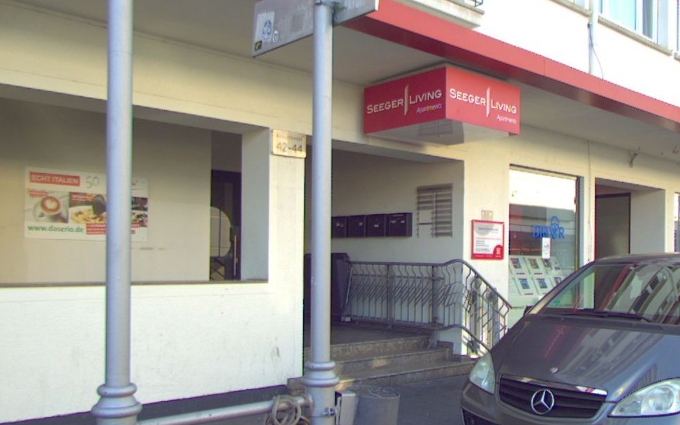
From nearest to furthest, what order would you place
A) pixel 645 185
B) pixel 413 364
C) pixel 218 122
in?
pixel 218 122 → pixel 413 364 → pixel 645 185

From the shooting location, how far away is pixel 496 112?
723cm

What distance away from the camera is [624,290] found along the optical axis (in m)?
6.44

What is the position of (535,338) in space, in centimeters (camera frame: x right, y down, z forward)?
(142, 88, 493)

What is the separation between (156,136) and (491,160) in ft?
14.2

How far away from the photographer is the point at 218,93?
22.0ft

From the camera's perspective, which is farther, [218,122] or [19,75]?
[218,122]

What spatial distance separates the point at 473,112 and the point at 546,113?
280cm

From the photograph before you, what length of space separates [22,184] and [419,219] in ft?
16.3

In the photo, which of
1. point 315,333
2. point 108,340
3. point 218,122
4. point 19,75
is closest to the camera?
point 19,75

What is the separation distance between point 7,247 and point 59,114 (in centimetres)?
149

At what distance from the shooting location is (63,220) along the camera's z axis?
25.2 feet

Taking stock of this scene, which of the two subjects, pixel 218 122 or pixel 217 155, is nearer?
pixel 218 122

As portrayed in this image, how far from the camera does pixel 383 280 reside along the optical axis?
33.0 ft

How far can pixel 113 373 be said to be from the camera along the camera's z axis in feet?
19.4

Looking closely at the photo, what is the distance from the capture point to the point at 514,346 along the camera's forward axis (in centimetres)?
497

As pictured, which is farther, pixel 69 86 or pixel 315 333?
pixel 315 333

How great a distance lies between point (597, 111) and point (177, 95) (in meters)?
5.68

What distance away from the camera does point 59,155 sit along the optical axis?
7702 millimetres

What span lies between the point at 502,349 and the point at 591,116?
5.62 meters

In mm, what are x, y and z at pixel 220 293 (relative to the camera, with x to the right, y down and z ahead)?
(-1141, 747, 6606)

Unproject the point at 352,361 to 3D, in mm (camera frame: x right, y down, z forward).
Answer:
(144, 1650, 7893)

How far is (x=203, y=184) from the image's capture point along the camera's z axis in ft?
28.9
